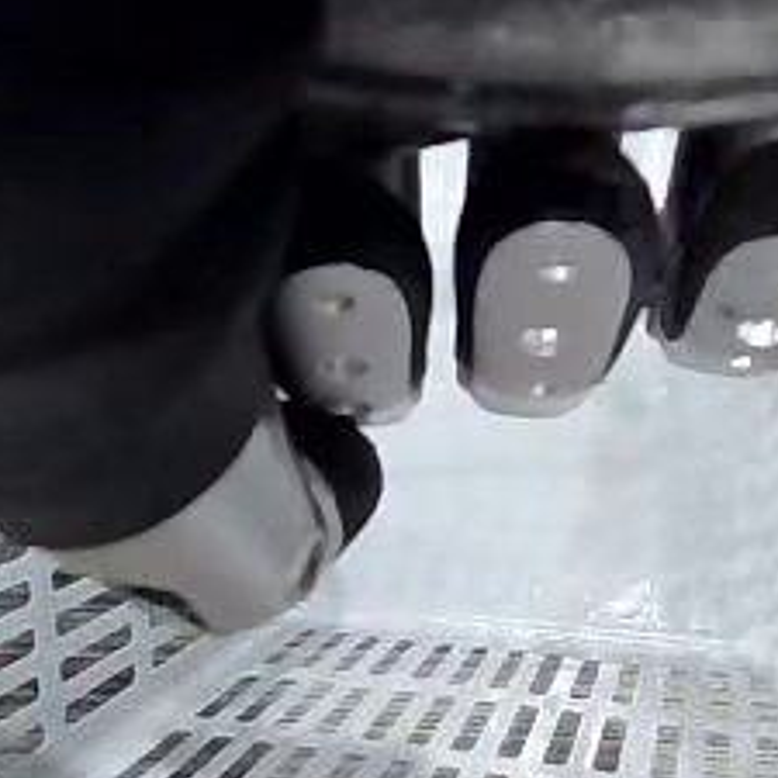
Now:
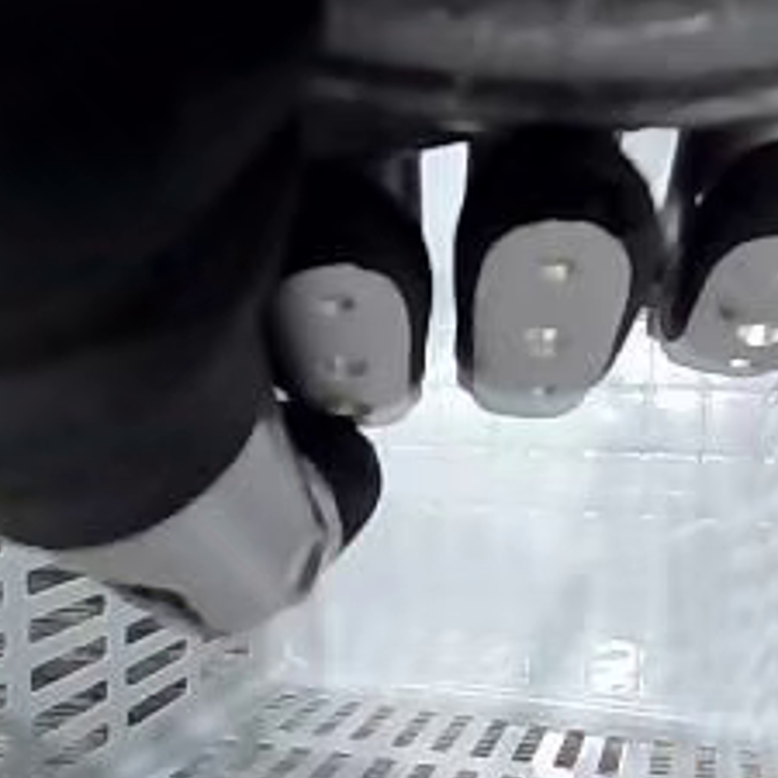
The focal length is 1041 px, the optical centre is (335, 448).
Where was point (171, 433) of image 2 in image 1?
on the gripper
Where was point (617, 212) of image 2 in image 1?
on the gripper
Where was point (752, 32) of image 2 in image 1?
on the gripper
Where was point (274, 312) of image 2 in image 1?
on the gripper
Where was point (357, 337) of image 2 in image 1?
on the gripper
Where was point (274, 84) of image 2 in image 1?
on the gripper
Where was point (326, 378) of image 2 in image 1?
on the gripper
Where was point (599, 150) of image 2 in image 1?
on the gripper
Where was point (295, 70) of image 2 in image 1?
on the gripper
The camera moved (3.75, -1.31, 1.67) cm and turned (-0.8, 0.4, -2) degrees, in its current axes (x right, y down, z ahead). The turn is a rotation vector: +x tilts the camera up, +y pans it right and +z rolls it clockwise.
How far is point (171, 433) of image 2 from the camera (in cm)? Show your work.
Match in image 1: it moves with the camera, so can't triangulate
Estimated depth ≈ 7.7 cm
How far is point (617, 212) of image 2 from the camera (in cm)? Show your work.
Match in image 1: it moves with the camera, so can't triangulate
Estimated depth ≈ 8.4 cm
